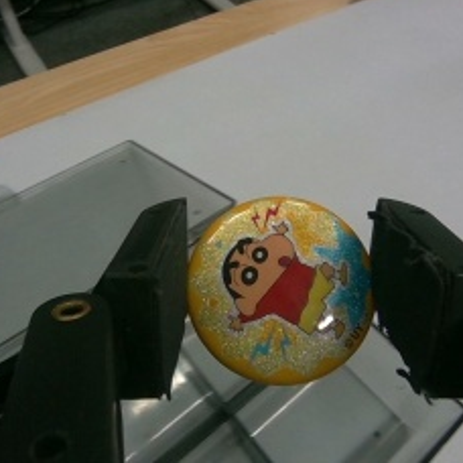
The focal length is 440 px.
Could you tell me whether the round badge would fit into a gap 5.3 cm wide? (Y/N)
Y
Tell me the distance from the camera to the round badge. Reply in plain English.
8.9 cm from the camera.
